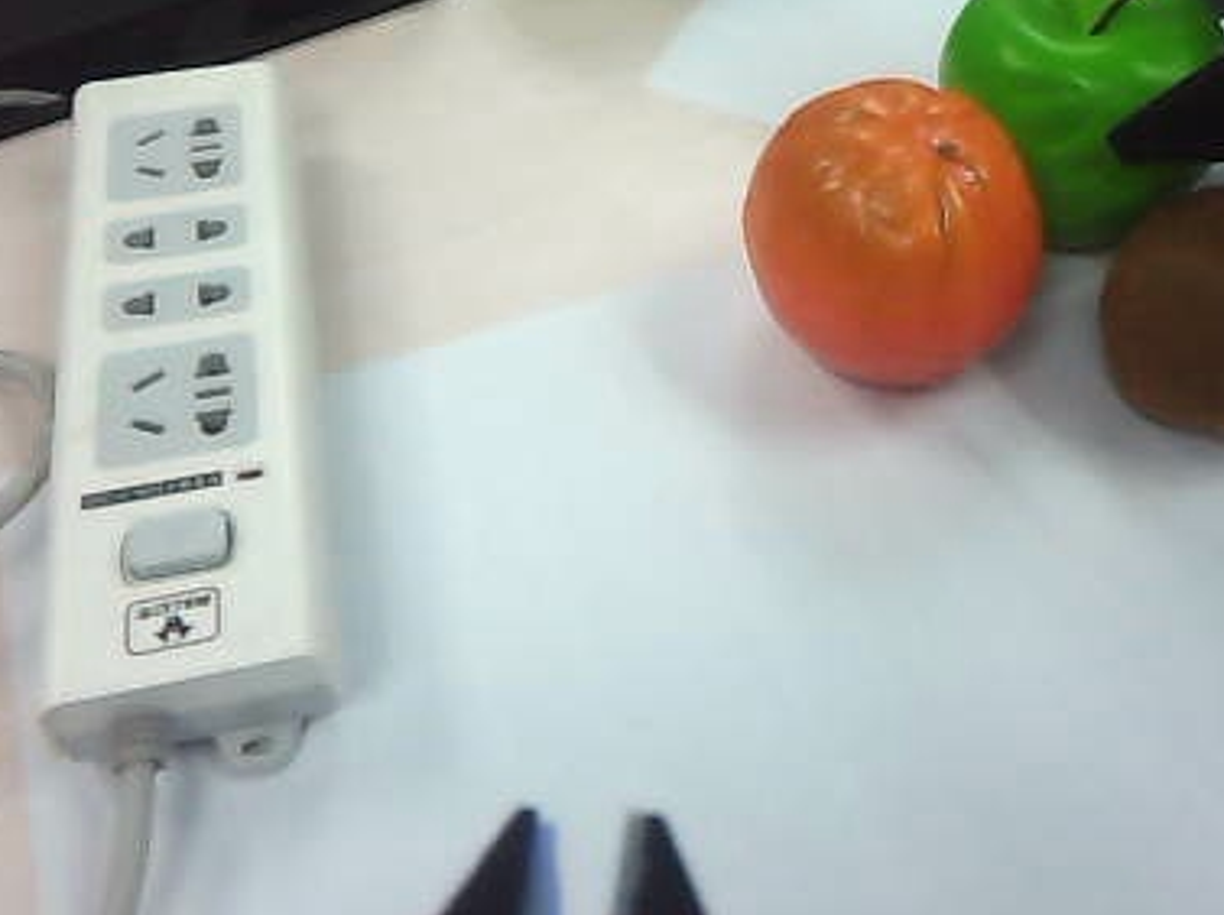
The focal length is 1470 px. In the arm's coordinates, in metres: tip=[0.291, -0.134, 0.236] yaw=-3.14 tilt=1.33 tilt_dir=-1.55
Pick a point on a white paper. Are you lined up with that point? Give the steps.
White paper: pixel (836, 699)
Spot straight below the gripper: below the image
Error right in the image ≈ 0.022 m
Error up in the image ≈ 0.132 m
Image right, in the arm's axes = (cos(yaw), sin(yaw)) = (cos(-3.14), sin(-3.14)) = (-1.000, -0.002)
Image up, in the arm's axes = (-sin(yaw), cos(yaw)) = (0.002, -1.000)
Move = error right * image right + error up * image up = 0.022 * (-1.000, -0.002) + 0.132 * (0.002, -1.000) = (-0.022, -0.132) m
New position = tip + move = (0.291, -0.134) + (-0.022, -0.132) = (0.269, -0.266) m
Distance to move = sqrt((-0.022)^2 + (-0.132)^2) = 0.134 m
Lined up (within 0.02 m)? 0.134 >= 0.02, so no
